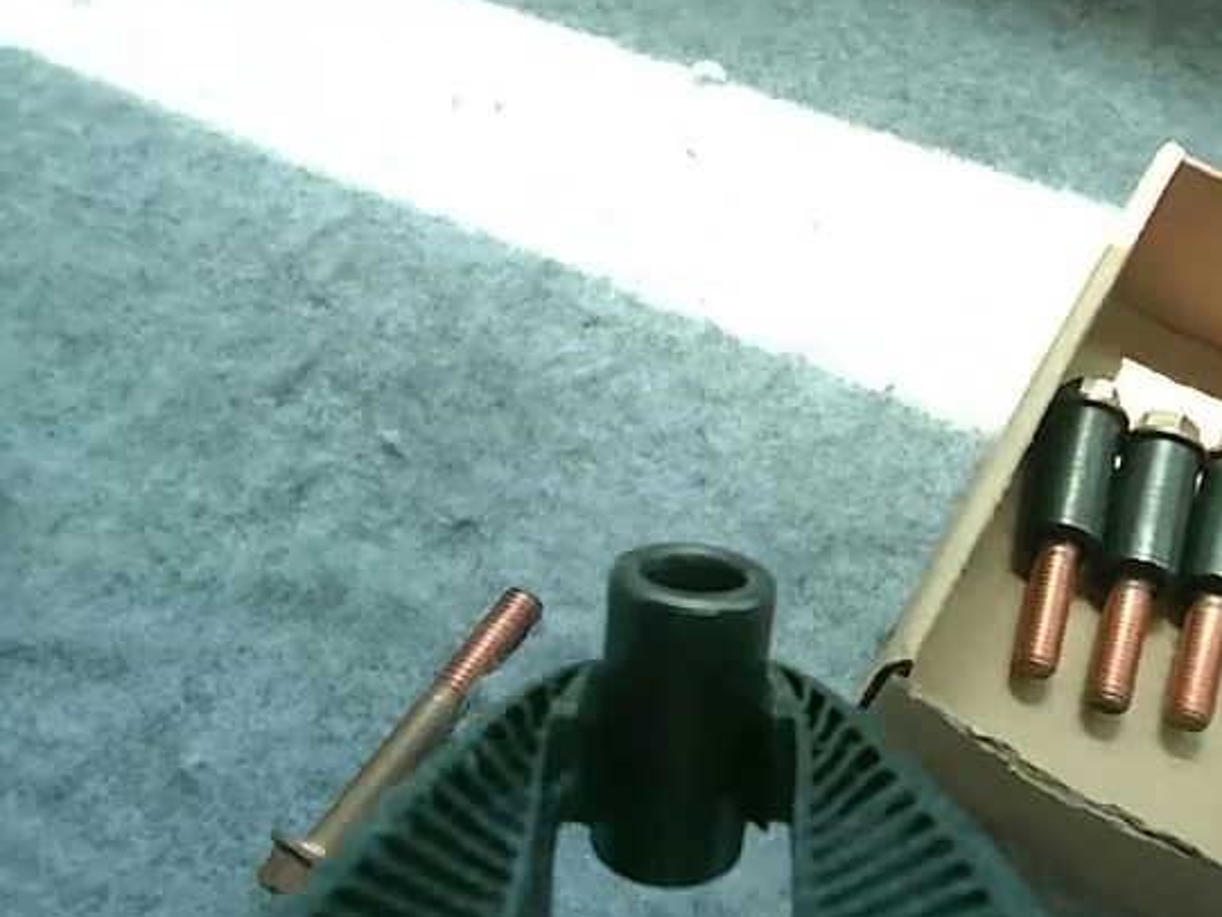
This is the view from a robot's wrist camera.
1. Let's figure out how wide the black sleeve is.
0.019 meters.
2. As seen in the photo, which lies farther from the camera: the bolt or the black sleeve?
The bolt.
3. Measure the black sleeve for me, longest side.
0.038 meters.
